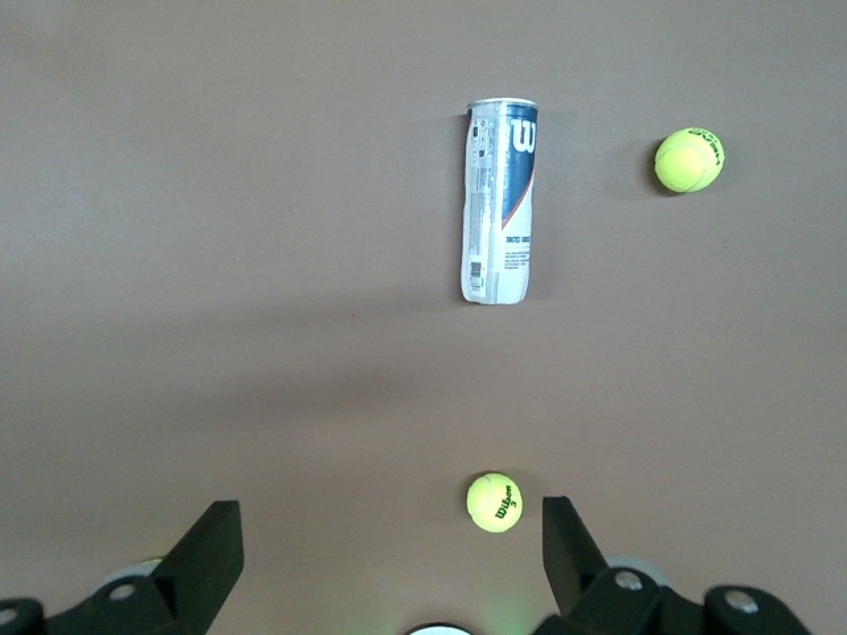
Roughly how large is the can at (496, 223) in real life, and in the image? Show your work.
Actual span ≈ 20.8 cm
Edge pixels: (492, 305), (503, 98)
Span in the image = sqrt((503 - 492)^2 + (305 - 98)^2) = 207 px
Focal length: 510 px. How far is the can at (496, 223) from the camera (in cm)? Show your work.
Depth = focal length * actual span / span in the image = 510 * 20.8 / 207 = 51.2 cm
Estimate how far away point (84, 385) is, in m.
0.65
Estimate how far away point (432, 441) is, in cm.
65.4
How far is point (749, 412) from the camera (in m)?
0.64
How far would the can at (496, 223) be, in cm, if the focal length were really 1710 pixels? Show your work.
Depth = focal length * actual span / span in the image = 1710 * 20.8 / 207 = 171.8 cm
